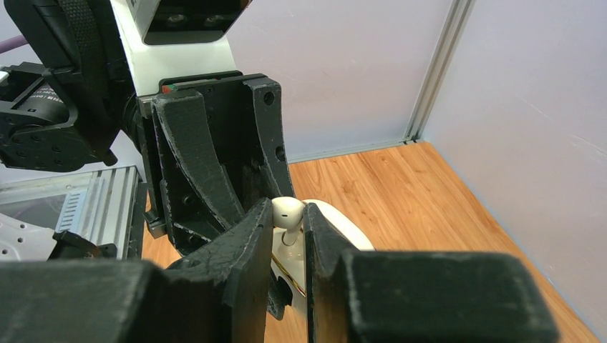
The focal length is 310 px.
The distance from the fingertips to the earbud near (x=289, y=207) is 0.9 centimetres.
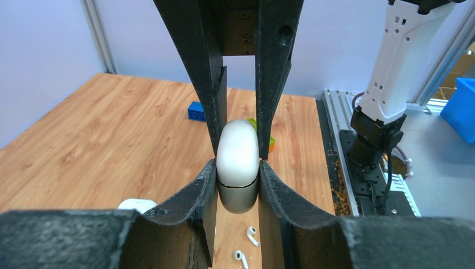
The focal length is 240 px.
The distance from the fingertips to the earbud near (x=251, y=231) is 29.5 centimetres.
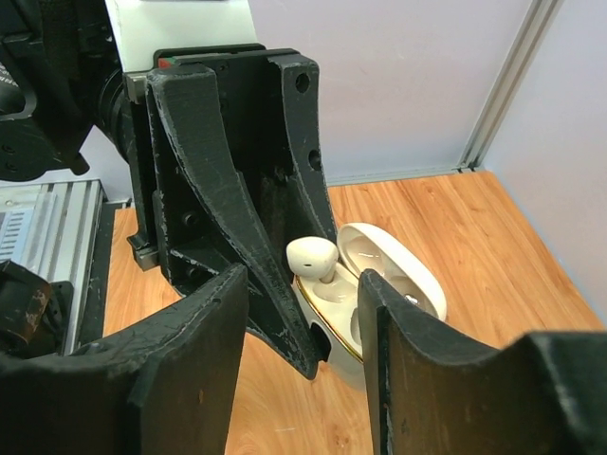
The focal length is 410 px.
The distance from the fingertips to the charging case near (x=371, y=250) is 2.7 centimetres.
